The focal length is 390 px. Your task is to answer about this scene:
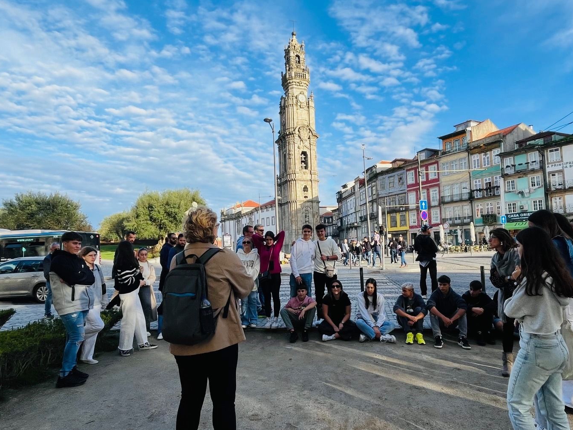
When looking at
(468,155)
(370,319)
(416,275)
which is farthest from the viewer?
(468,155)

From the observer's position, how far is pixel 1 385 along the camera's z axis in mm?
4927

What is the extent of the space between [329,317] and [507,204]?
148ft

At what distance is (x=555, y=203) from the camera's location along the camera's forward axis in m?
39.4

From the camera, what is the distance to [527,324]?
8.64 feet

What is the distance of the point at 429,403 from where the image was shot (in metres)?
3.96

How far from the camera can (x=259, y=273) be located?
8.20 meters

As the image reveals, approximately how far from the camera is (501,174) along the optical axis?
145ft

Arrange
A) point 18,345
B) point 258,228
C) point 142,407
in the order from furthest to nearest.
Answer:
point 258,228 > point 18,345 > point 142,407

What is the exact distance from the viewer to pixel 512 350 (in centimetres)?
487

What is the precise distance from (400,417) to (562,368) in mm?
1633

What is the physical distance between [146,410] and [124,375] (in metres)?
1.50

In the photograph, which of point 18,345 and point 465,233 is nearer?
point 18,345

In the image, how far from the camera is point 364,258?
1333 inches

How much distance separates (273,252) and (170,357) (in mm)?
2895

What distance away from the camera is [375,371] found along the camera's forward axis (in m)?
5.07

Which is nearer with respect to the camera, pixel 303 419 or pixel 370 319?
pixel 303 419

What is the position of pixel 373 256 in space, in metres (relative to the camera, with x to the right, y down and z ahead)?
(5.97, 2.88, 25.85)

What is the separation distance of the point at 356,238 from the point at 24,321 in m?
66.4

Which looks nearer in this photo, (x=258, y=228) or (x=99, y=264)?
(x=99, y=264)

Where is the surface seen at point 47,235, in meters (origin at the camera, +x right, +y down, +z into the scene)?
(-13.18, 1.19, 21.97)

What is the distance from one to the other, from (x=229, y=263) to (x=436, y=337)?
15.7 ft

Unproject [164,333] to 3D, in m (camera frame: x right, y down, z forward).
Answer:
(-0.80, 0.79, 2.57)
